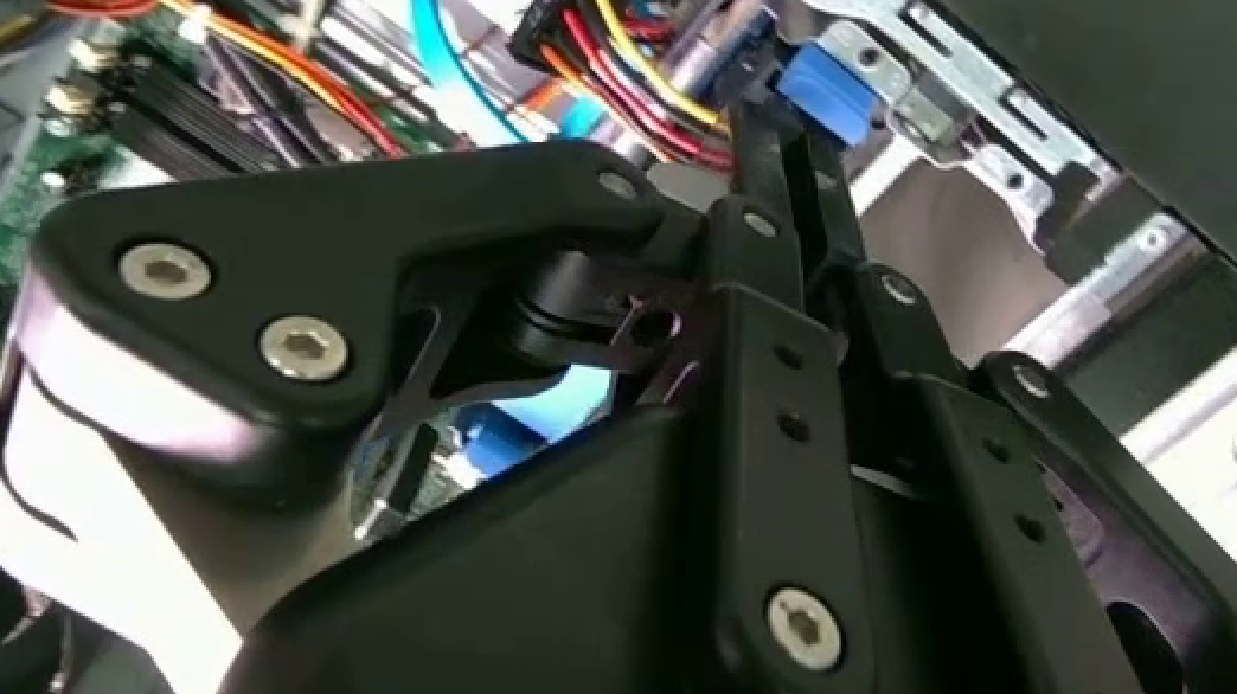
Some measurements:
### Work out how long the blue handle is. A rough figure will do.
It's 19 millimetres long.

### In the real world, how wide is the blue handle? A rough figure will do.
I'd estimate 11 millimetres.

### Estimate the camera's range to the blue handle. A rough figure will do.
Depth: 161 millimetres.

